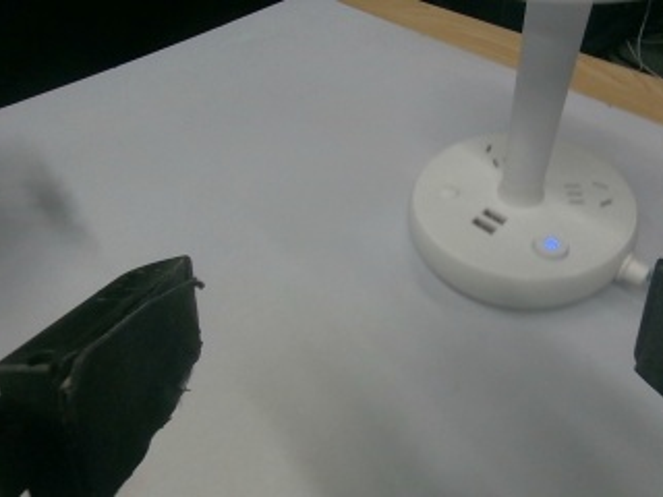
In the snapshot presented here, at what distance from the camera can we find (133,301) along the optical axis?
73mm

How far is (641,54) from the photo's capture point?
165.8 centimetres

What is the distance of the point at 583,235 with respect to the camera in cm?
20.7

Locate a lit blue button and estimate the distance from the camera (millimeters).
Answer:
(552, 247), 205 millimeters

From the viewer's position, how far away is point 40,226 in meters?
0.321

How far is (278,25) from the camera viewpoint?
50.0 cm

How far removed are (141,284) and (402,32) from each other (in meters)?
0.448

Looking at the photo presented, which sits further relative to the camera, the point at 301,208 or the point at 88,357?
the point at 301,208

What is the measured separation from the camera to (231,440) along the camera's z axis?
0.660 ft

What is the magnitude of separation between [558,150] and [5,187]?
0.391 meters

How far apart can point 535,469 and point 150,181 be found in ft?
0.992

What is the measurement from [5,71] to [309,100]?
1.118 feet

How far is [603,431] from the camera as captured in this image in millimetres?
176

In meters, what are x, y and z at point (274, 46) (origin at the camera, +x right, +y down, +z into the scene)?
(-0.057, -0.207, 0.466)

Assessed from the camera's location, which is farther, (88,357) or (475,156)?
(475,156)

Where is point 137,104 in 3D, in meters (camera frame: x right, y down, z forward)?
(-0.173, -0.130, 0.420)

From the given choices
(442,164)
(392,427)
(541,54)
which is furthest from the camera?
(442,164)

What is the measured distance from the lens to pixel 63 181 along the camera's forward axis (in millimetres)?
354
